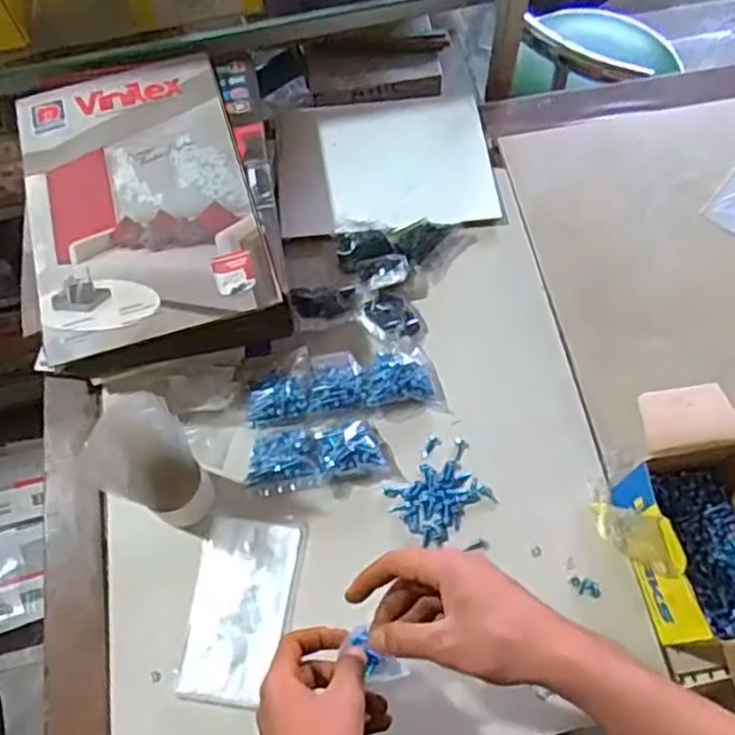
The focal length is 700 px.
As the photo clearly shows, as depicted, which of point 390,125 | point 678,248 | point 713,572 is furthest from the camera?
point 390,125

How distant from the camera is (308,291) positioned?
746 millimetres

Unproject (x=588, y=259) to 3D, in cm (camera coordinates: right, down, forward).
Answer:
(23.9, -11.6, 75.9)

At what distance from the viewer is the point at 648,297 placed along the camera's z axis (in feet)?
2.481

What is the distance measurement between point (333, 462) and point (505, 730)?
0.883ft

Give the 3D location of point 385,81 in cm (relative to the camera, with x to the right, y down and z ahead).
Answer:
(2.6, -41.1, 101.0)

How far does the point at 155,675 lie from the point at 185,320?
309mm

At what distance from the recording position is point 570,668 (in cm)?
41.2

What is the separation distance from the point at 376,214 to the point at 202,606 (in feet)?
1.477

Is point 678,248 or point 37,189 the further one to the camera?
point 678,248

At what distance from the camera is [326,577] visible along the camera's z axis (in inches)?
25.39

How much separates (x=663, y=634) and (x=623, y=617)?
1.34 inches

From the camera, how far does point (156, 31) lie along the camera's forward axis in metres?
0.848

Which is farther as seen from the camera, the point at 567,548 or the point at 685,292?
the point at 685,292

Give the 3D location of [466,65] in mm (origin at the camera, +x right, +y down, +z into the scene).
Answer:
(155, -473, 1102)

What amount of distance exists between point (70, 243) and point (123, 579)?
12.46 inches

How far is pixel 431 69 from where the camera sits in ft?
3.267

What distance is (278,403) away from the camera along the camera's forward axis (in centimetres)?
68.8

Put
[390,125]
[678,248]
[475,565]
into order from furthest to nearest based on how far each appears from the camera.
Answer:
[390,125] > [678,248] > [475,565]

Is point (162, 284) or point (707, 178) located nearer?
point (162, 284)

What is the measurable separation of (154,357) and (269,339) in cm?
11.4

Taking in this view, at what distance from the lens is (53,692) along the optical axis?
60.6 centimetres

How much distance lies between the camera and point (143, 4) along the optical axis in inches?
32.56
